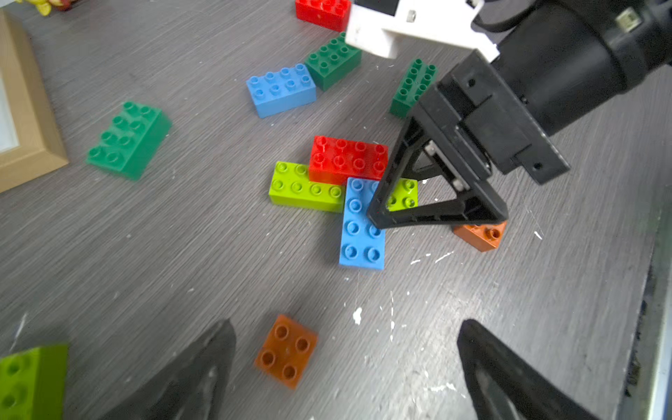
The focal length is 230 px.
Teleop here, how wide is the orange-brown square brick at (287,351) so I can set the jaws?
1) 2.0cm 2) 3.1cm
2
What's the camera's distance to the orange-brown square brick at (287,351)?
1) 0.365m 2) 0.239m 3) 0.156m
3
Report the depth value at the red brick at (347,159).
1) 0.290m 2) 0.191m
2
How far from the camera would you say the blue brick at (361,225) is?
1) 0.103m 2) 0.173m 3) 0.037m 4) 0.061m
2
